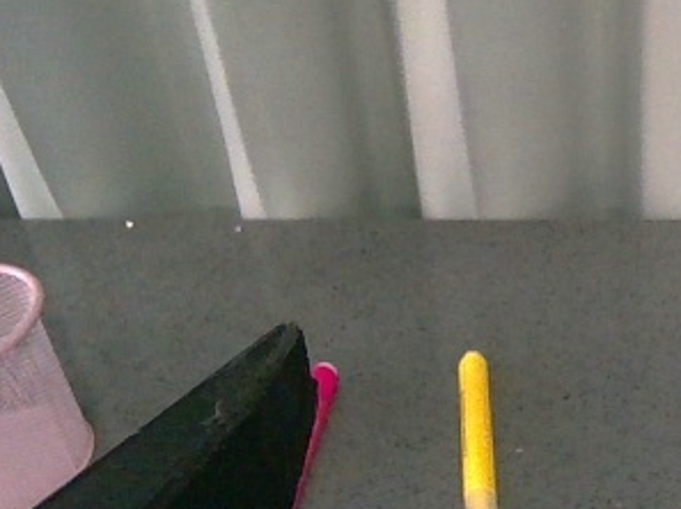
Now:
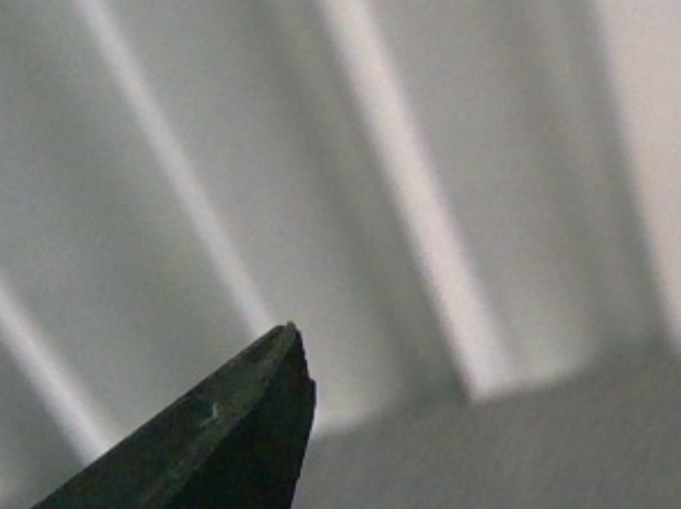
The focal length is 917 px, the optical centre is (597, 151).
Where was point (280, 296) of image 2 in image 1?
[247, 65]
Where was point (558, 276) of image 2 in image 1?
[538, 118]
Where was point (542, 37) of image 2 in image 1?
out of view
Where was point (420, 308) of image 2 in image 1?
[387, 121]
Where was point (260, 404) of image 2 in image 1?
on the gripper
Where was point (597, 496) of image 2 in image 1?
[533, 328]
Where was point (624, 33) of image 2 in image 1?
out of view
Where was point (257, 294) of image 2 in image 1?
[223, 54]
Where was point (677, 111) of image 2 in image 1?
out of view
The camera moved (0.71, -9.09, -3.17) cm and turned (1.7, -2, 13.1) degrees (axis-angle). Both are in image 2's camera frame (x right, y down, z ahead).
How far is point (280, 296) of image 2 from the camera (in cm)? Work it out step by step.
In image 1: (247, 65)
Lens distortion: small
Without the rotation = (247, 65) rotated by (-1.7, 2, -13.1) degrees = (276, 170)
Disparity in y = 170 - 296 = -126 px
Pixels from centre = 170 - 151 = 19 px
Depth = (focal length × move down - pixels from centre × move ahead) / disparity = (917 × (-9.09) - 19 × (-3.17)) / (-126) = (-8335.53 - (-60.23)) / (-126) = -8275.3 / (-126) = 65.7 cm
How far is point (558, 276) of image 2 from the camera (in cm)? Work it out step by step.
In image 1: (538, 118)
Lens distortion: small
Without the rotation = (538, 118) rotated by (-1.7, 2, -13.1) degrees = (567, 156)
Disparity in y = 156 - 276 = -120 px
Pixels from centre = 156 - 151 = 5 px
Depth = (focal length × move down - pixels from centre × move ahead) / disparity = (917 × (-9.09) - 5 × (-3.17)) / (-120) = (-8335.53 - (-15.85)) / (-120) = -8319.68 / (-120) = 69.3 cm
